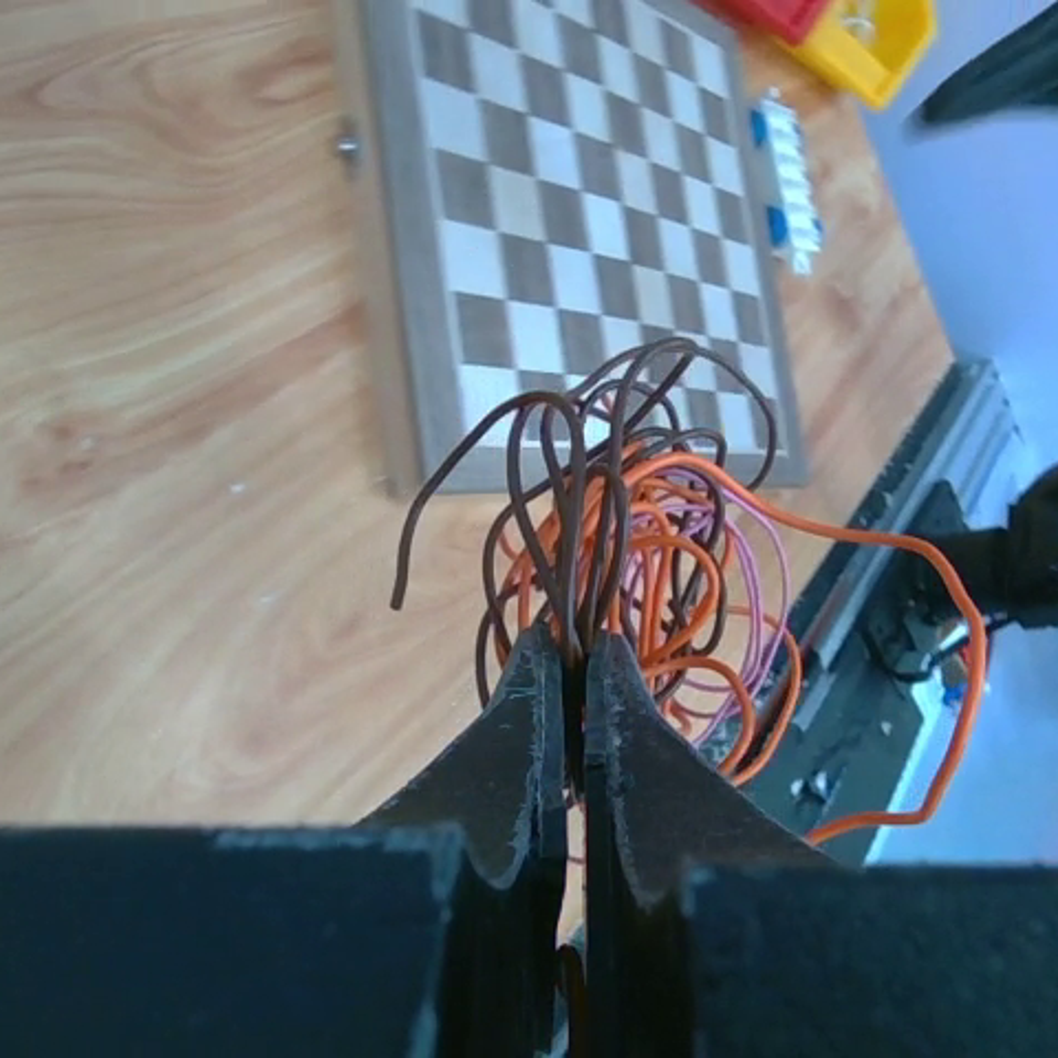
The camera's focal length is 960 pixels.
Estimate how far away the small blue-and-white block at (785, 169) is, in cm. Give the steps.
True span ~ 11.7 cm
Opposite edges: (772, 91), (803, 273)
Span in the image = sqrt((803 - 772)**2 + (273 - 91)**2) = 185 px
Distance from the camera = focal length * true span / span in the image = 960 * 11.7 / 185 = 60.7 cm
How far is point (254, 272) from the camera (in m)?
0.35
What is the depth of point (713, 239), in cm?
53.3
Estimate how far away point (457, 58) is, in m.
0.41
